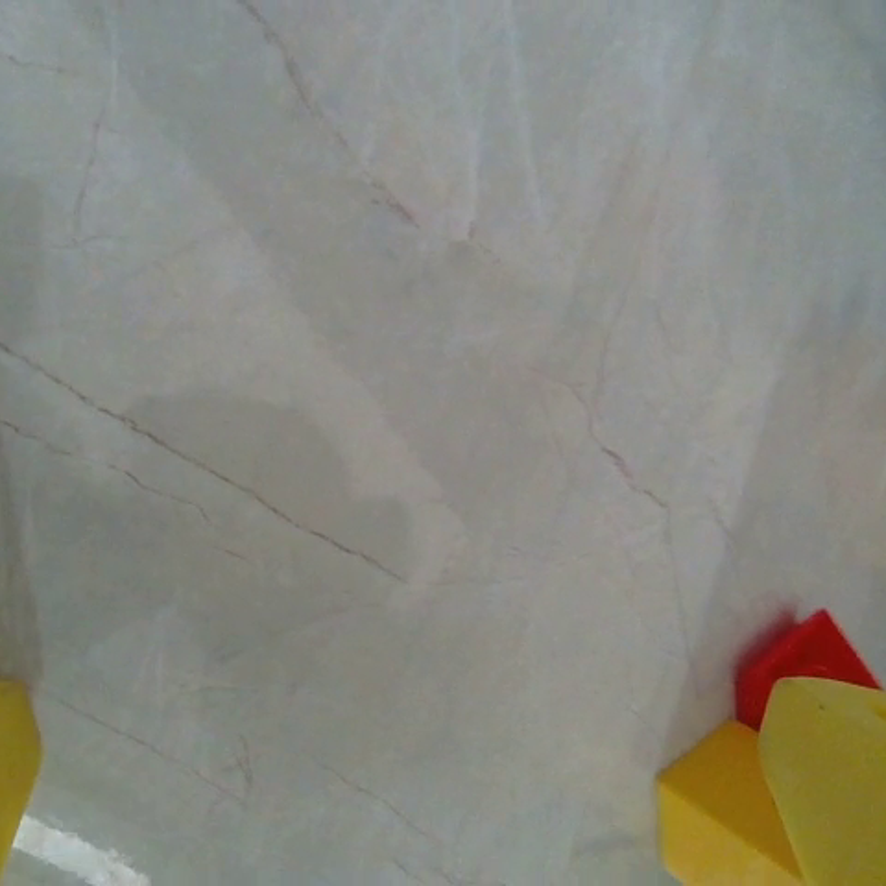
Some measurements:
> In OpenGL-style texture coordinates with v = 0 at the bottom of the image, which has the smaller v, the yellow brick located at (720, 826) or the red block located at (811, 646)?
the yellow brick
> Reading the image from its top edge downward, does the yellow brick located at (720, 826) come after the red block located at (811, 646)?
yes
